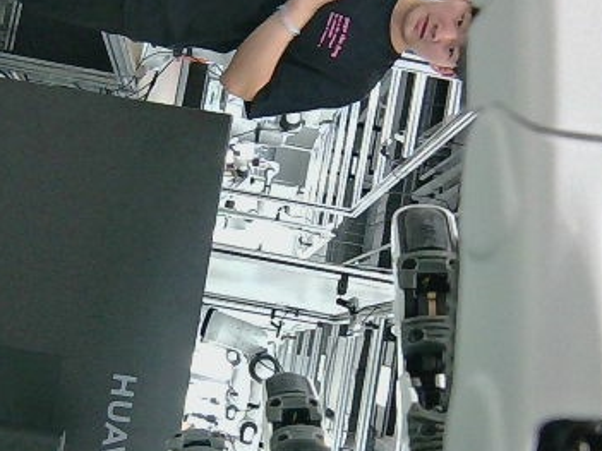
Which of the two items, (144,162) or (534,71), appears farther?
(144,162)

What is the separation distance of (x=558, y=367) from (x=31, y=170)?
0.59m

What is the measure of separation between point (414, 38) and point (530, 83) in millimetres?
1890

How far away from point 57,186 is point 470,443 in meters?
0.58

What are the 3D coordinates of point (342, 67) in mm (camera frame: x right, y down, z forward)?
(96, -373, 1932)

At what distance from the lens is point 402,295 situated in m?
0.19

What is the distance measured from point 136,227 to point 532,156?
0.56m

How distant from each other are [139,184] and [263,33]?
4.215 feet

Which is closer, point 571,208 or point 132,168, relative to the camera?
point 571,208

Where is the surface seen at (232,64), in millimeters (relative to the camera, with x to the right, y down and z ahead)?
(-163, -380, 1906)

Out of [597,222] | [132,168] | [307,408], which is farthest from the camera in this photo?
[132,168]

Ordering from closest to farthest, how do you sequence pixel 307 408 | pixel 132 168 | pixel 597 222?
pixel 597 222, pixel 307 408, pixel 132 168

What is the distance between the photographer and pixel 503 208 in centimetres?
7.6

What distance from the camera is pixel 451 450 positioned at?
7.6cm

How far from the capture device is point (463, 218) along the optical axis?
0.261 feet

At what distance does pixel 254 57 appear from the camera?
1859 millimetres

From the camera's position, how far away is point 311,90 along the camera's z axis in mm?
1952

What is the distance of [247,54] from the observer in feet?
6.12

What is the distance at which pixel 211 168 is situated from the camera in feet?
2.04

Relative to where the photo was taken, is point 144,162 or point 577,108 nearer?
point 577,108

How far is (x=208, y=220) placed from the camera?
0.62 m

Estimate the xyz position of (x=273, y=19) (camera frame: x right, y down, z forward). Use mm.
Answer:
(-63, -462, 1826)
